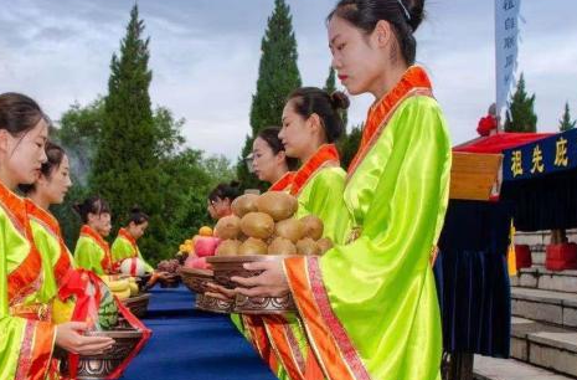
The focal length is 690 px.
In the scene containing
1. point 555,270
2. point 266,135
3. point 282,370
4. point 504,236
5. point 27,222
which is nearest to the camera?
point 27,222

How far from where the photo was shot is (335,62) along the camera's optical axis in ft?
5.81

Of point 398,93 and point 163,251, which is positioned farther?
point 163,251

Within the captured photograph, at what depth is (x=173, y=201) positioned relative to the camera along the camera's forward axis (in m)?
29.0

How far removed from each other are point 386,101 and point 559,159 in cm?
441

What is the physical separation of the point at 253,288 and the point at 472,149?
19.5 feet

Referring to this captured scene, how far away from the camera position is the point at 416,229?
1.47 metres

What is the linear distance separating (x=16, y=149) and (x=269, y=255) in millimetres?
969

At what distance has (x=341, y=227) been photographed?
8.26 feet

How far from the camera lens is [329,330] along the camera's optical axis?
1460mm

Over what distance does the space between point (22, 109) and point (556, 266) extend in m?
5.62

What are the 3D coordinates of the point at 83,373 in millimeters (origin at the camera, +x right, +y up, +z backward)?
(-685, -612, -2278)

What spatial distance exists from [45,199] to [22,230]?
57.5 inches

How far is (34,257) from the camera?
2108 millimetres

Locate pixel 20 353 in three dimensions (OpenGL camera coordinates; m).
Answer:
(-0.71, -0.43, -1.79)

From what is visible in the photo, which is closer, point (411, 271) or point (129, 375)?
point (411, 271)

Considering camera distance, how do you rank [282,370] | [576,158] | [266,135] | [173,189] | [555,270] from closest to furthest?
[282,370]
[266,135]
[576,158]
[555,270]
[173,189]

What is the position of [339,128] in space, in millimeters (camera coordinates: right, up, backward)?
(231, 280, -3151)

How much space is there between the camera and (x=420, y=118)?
5.08 feet

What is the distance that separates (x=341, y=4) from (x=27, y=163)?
1064 millimetres

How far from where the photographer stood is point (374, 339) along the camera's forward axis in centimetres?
147

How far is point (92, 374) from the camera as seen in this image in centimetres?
228

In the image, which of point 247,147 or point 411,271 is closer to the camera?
point 411,271
